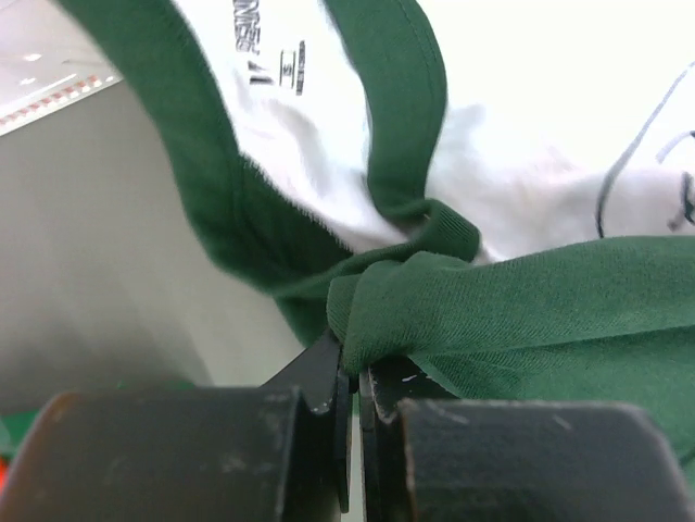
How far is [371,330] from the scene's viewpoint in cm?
10.0

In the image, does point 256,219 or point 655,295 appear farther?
point 256,219

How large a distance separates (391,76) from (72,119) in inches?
5.68

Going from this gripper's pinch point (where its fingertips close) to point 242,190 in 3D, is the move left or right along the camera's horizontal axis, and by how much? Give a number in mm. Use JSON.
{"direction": "left", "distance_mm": 42}

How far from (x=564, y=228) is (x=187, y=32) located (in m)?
0.14

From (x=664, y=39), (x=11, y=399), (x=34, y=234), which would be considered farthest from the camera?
(x=11, y=399)

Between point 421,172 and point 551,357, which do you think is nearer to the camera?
point 551,357

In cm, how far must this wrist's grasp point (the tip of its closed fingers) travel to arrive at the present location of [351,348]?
5.0

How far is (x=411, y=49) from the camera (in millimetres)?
140

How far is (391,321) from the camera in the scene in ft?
0.33

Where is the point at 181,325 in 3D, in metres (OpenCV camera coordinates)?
(-0.088, 0.033, 0.217)

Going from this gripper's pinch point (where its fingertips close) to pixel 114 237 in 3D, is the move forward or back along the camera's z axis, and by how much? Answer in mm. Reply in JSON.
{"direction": "forward", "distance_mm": 55}

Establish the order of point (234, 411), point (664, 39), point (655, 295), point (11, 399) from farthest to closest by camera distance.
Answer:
point (11, 399), point (664, 39), point (655, 295), point (234, 411)

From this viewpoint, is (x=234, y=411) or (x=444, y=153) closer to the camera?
(x=234, y=411)

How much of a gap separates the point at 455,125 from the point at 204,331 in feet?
0.50

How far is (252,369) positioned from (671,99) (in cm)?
20.7

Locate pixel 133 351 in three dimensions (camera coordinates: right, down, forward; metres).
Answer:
(-0.120, 0.049, 0.230)

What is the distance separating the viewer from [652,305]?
4.17 inches

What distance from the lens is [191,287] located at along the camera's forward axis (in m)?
0.21

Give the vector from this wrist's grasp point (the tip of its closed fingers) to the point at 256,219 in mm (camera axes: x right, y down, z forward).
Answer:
(-39, -36, 17)

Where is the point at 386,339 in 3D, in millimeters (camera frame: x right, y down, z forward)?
(8, 18, 98)

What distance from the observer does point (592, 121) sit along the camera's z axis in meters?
0.15

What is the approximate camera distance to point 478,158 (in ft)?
0.51

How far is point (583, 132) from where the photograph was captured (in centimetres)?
14.7

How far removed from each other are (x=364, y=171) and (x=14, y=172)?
0.17m

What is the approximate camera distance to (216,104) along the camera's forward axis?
0.452ft

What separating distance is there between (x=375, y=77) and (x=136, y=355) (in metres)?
0.19
